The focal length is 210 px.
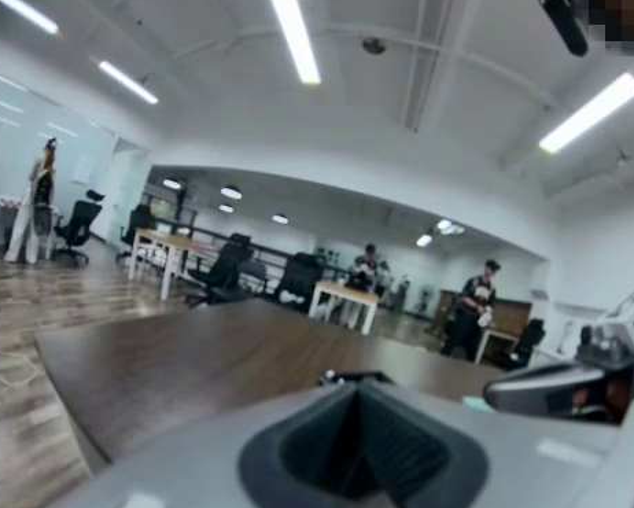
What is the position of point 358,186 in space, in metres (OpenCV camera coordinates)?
(0.546, -0.935, 2.742)

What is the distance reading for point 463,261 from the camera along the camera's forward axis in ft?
13.44

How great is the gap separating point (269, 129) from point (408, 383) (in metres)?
3.77

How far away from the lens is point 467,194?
239.6cm

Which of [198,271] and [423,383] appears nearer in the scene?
[423,383]

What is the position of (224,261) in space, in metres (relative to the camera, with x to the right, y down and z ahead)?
(-1.247, 0.082, 2.748)

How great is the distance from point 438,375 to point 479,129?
324.0 centimetres

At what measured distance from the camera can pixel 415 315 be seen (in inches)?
171.56

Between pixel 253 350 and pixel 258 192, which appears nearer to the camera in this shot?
pixel 253 350

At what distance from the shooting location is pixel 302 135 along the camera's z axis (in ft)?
9.98

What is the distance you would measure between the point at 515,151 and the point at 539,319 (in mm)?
2449

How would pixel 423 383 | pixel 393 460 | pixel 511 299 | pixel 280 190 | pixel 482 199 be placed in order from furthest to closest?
1. pixel 280 190
2. pixel 511 299
3. pixel 482 199
4. pixel 423 383
5. pixel 393 460

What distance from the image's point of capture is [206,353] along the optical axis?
1.217 feet

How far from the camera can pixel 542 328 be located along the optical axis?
173.2cm

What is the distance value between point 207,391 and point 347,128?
11.217 ft

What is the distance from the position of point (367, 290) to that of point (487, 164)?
2.67m

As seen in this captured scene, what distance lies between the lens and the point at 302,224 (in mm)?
5162

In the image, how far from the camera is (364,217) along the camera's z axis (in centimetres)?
479.0

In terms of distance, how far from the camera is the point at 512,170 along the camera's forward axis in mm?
2088

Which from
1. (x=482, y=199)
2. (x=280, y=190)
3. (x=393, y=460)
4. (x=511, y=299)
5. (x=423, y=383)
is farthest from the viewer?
(x=280, y=190)

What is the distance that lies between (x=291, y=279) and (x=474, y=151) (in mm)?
3236

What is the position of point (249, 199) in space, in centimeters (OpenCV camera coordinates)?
(-183.2, -146.4, 556.5)
